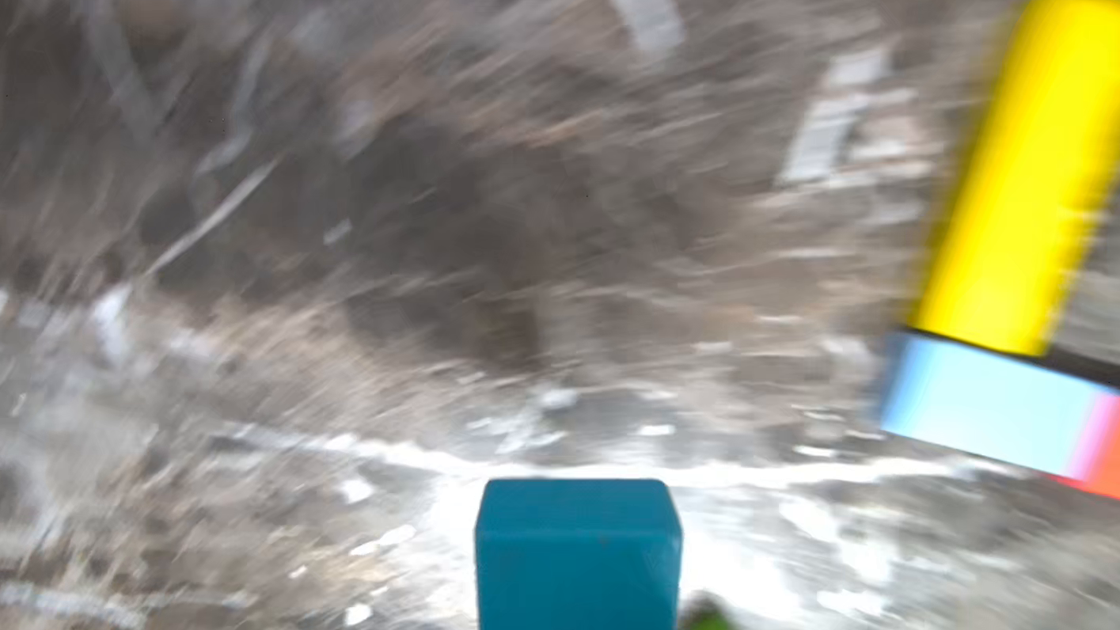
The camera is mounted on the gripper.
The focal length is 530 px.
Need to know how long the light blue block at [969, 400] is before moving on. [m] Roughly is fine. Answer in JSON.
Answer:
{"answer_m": 0.06}
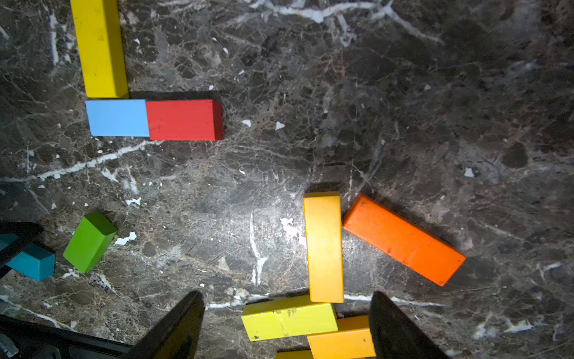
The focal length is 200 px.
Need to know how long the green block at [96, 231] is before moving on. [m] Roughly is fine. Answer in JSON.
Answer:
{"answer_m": 0.06}
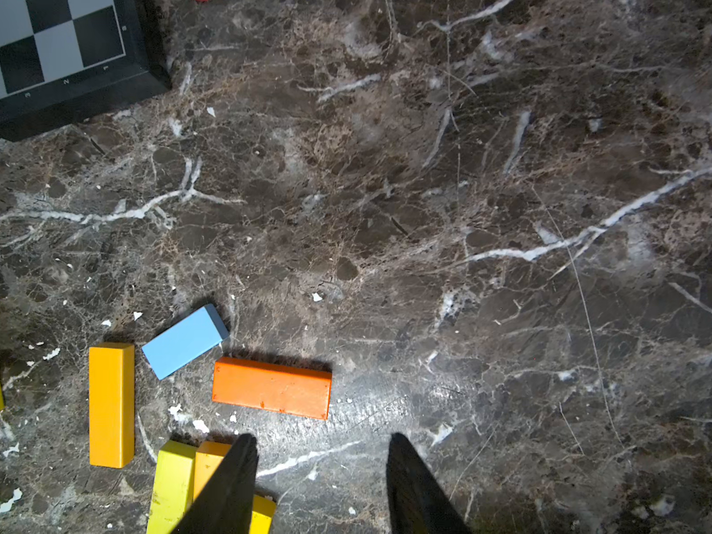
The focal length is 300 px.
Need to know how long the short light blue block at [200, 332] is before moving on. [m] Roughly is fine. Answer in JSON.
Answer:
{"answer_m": 0.06}
